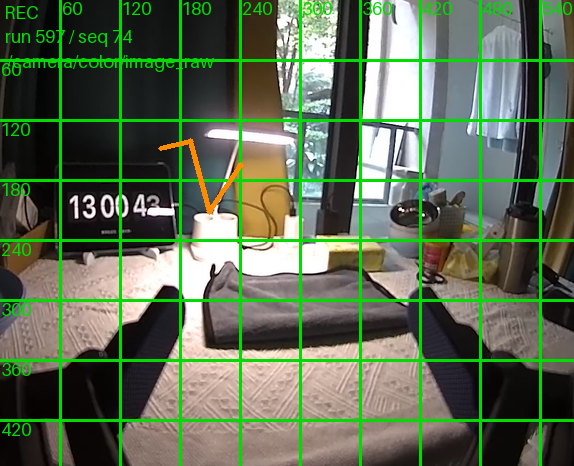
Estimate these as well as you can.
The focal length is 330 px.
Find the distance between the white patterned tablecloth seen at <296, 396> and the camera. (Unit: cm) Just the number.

31.4

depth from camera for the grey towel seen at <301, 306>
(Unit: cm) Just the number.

47.5

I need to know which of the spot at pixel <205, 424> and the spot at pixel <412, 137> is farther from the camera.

spot at pixel <412, 137>

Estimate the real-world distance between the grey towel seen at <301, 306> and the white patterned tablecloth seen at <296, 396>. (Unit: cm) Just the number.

17.3

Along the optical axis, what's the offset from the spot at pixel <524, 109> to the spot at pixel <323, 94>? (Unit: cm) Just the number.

149.8

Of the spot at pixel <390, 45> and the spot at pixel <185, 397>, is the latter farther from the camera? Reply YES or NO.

NO

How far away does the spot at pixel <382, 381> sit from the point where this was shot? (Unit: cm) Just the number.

34.0

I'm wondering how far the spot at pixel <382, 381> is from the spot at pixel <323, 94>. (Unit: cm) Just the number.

253.1

